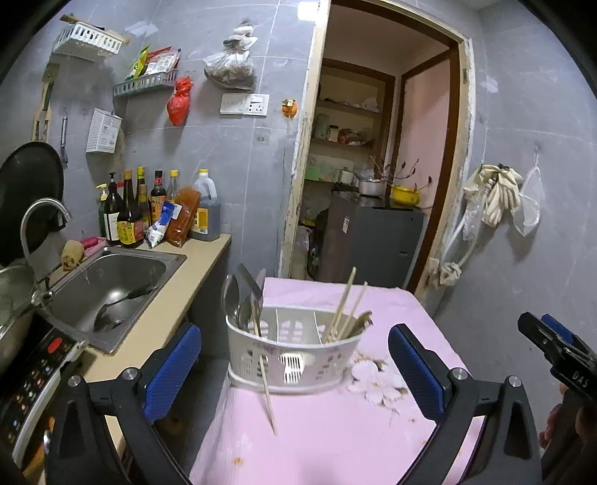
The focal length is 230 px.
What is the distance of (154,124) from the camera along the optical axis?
66.7 cm

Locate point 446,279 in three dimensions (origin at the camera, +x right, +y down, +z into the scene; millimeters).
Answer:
(660, 85, 840)

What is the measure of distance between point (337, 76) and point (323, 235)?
1.58 metres

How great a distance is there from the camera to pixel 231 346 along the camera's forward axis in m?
0.28

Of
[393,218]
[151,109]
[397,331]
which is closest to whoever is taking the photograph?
[397,331]

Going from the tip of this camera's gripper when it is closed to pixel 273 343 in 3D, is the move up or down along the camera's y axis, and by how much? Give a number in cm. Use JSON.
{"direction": "down", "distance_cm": 6.5}

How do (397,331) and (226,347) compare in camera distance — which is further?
(226,347)

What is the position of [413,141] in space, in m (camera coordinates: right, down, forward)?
(0.914, -0.914, 1.429)

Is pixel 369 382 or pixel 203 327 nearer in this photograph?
pixel 369 382

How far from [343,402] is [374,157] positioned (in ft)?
7.00

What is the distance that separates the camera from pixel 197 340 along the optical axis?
102 mm

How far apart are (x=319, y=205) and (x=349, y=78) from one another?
133.8cm

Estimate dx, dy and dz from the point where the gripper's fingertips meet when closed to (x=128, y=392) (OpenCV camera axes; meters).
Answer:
(-0.055, 0.009, -0.079)

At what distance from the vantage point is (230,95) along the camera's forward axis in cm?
64.3

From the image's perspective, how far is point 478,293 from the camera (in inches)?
30.21

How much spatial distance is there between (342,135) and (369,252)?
4.070 ft

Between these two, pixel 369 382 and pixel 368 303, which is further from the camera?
pixel 368 303

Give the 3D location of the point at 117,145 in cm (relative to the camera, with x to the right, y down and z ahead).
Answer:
(-71.1, -45.9, 62.7)

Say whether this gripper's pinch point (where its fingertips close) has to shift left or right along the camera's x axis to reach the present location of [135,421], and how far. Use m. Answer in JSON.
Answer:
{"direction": "left", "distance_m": 0.046}

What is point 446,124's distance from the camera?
3.309ft

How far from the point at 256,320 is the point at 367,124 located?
7.383 ft

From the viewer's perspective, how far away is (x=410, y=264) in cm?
141.7

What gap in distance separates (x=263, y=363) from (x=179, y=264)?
0.46 metres

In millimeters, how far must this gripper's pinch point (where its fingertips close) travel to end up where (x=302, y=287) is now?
468

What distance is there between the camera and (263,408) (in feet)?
0.95

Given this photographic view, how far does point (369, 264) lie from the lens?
137.7 centimetres

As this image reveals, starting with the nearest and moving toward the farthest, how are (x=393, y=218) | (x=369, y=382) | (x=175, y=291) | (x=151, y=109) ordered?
1. (x=369, y=382)
2. (x=175, y=291)
3. (x=151, y=109)
4. (x=393, y=218)
